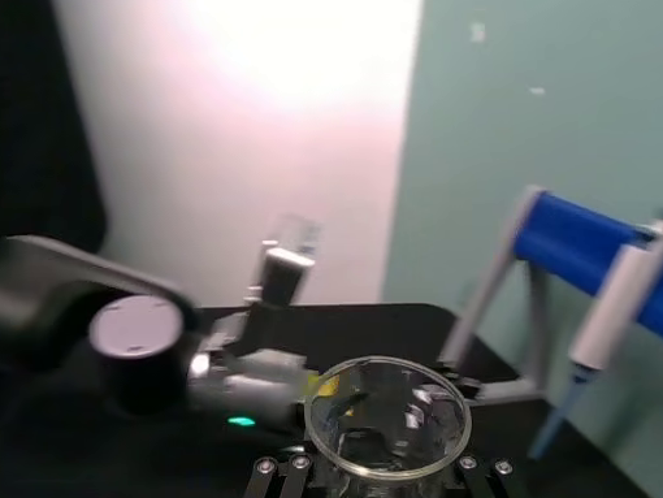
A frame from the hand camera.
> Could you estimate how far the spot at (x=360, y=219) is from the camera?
About 110.7 cm from the camera.
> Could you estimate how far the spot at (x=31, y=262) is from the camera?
About 37.3 cm from the camera.
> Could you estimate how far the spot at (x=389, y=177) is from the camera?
About 108.9 cm from the camera.
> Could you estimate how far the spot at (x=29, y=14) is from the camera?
About 78.3 cm from the camera.
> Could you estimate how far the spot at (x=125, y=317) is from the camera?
About 36.5 cm from the camera.
